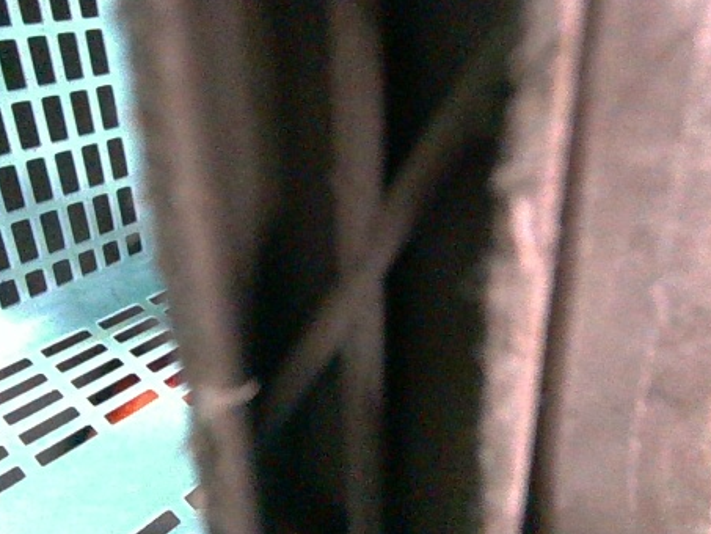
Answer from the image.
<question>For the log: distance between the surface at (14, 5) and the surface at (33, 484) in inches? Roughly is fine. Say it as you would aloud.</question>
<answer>seven inches</answer>
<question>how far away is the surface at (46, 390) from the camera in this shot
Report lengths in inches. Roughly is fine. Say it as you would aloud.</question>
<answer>eleven inches</answer>
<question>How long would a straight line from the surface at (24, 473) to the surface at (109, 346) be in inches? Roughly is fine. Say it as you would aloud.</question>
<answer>three inches</answer>
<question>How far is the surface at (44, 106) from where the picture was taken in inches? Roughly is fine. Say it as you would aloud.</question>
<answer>eleven inches</answer>
